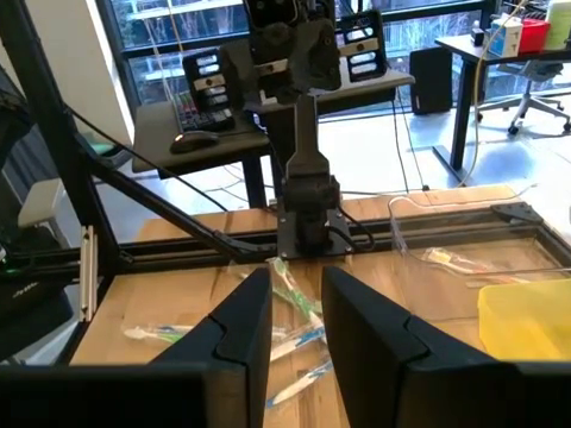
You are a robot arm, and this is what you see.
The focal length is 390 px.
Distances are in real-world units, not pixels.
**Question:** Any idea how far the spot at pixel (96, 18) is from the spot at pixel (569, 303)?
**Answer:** 359.8 centimeters

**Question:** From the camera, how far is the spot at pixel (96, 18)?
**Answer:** 303.3 centimeters

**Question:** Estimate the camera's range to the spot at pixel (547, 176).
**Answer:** 253.8 centimeters

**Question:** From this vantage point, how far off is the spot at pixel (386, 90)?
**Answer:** 105.6 centimeters

